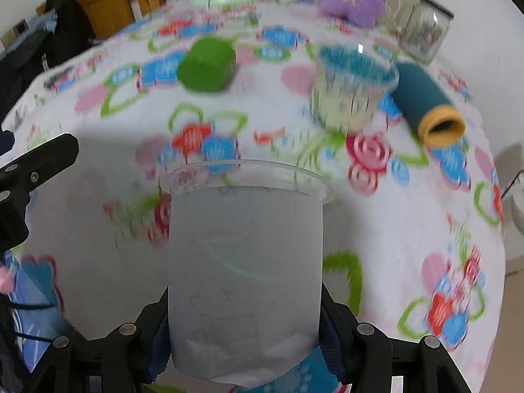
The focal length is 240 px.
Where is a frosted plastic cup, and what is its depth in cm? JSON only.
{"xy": [246, 267], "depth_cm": 7.3}
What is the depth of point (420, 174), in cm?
19.2
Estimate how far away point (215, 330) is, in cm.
7.1
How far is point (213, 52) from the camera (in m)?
0.19
